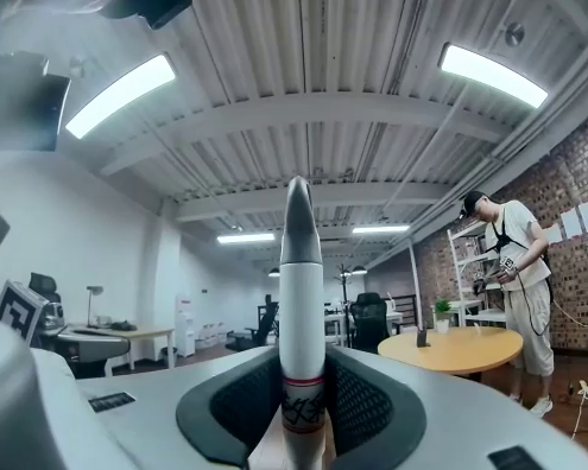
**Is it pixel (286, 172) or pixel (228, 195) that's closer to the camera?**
pixel (286, 172)

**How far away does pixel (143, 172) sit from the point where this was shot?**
3.93 metres

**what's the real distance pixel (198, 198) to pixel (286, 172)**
2.98 metres

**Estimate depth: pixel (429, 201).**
4.68 metres

